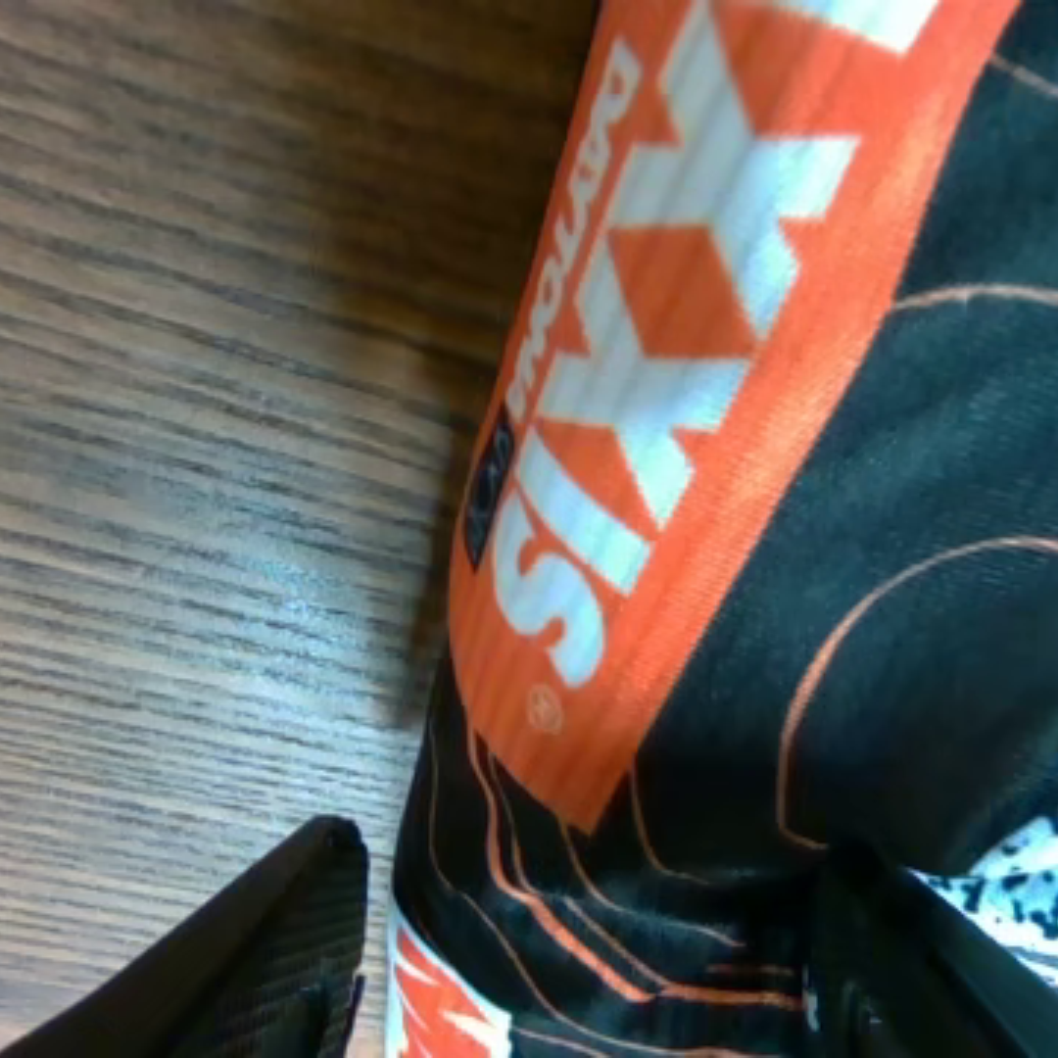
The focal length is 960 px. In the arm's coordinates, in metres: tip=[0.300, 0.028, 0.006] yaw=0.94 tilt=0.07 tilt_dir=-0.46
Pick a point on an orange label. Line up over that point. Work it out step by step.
Orange label: at (771, 107)
Spot straight below the gripper: (584, 869)
Offset right in the image ≈ 0.011 m
Offset up in the image ≈ 0.070 m
Image right, in the arm's axes = (cos(yaw), sin(yaw)) = (cos(0.94), sin(0.94)) = (0.590, 0.808)
Image up, in the arm's axes = (-sin(yaw), cos(yaw)) = (-0.808, 0.590)
Move = offset right × image right + offset up × image up = 0.011 × (0.590, 0.808) + 0.070 × (-0.808, 0.590) = (-0.050, 0.050) m
Goal = tip + move = (0.300, 0.028) + (-0.050, 0.050) = (0.250, 0.078) m
Length of the move = √((-0.050)² + 0.050²) = 0.071 m
Lined up before moving (within 0.02 m)? 0.071 ≥ 0.02, so no
